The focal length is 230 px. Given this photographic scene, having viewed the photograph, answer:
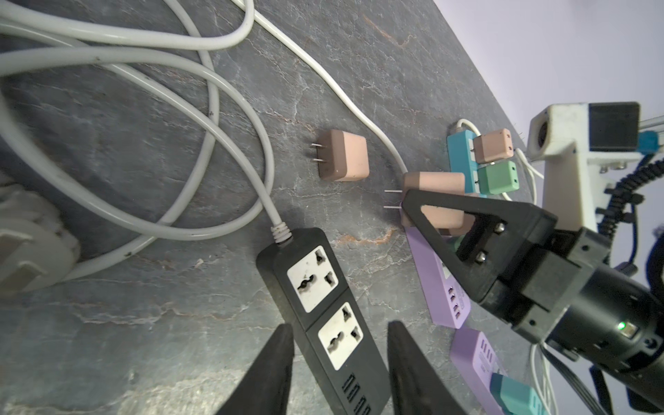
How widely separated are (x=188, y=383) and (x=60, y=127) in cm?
15.7

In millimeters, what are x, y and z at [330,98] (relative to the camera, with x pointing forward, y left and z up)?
(249, 6, 104)

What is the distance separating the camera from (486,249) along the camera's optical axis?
0.151 meters

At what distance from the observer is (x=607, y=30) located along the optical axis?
1.479 ft

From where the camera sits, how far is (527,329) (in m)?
0.128

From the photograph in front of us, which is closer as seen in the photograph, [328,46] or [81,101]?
[81,101]

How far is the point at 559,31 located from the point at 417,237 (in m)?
0.529

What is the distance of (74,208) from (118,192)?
0.019 m

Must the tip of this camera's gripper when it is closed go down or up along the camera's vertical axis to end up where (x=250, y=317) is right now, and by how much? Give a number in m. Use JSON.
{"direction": "down", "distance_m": 0.028}

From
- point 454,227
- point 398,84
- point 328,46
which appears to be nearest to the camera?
point 454,227

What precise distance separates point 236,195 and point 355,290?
0.142 metres

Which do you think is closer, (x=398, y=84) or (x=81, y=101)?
(x=81, y=101)

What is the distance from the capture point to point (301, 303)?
0.545 feet

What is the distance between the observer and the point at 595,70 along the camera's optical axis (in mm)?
515

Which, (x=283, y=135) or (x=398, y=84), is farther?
(x=398, y=84)

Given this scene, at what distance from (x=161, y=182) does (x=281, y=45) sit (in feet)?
0.514

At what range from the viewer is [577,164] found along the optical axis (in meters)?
0.151

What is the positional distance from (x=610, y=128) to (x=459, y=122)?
288mm

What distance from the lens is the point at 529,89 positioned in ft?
1.886

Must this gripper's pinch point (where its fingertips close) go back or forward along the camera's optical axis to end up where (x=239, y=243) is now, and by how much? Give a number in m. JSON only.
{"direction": "forward", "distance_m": 0.081}

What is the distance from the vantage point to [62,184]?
113mm

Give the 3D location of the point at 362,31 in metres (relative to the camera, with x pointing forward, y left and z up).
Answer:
(0.296, -0.034, 0.204)

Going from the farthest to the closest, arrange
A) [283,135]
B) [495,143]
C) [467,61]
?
[467,61] > [495,143] > [283,135]

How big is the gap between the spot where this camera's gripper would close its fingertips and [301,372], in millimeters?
129

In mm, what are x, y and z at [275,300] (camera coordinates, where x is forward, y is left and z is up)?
(181, 47, -70)

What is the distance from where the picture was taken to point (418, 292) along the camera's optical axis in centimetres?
29.7

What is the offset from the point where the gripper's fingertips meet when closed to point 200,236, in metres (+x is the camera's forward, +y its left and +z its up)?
(0.057, 0.087, 0.031)
